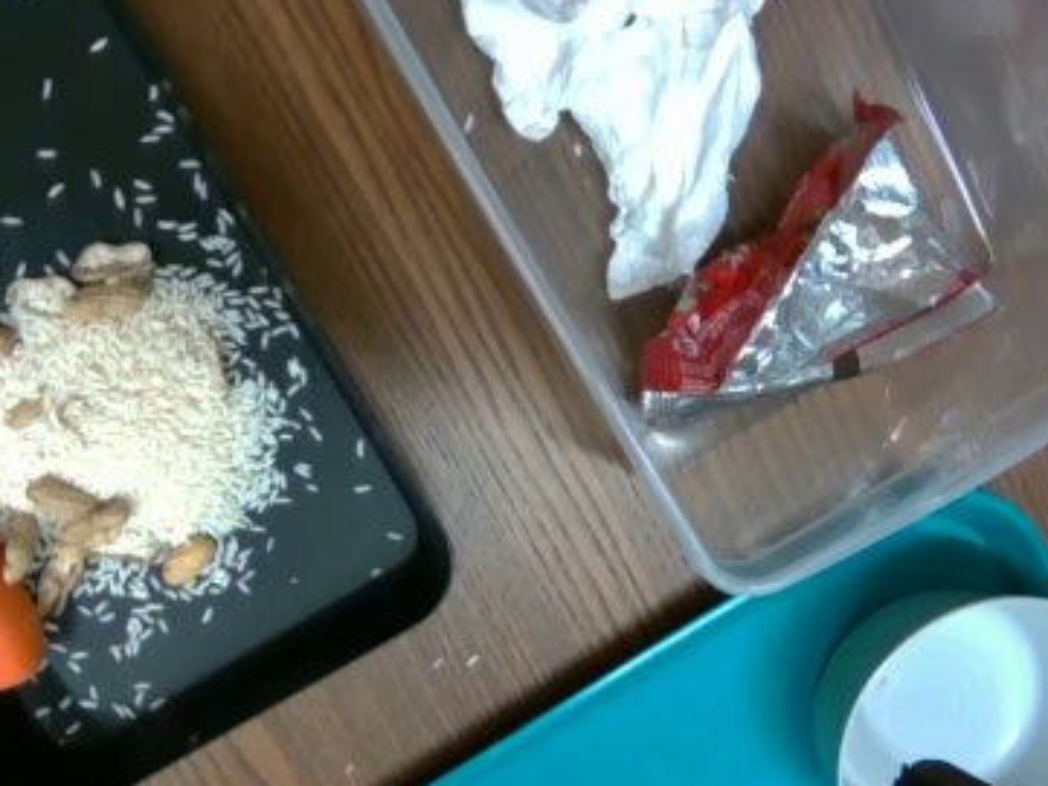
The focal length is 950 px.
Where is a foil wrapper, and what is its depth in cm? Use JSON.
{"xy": [828, 300], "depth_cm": 31.3}
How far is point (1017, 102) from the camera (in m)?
0.310
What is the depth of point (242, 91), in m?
0.326
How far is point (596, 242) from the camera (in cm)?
34.0
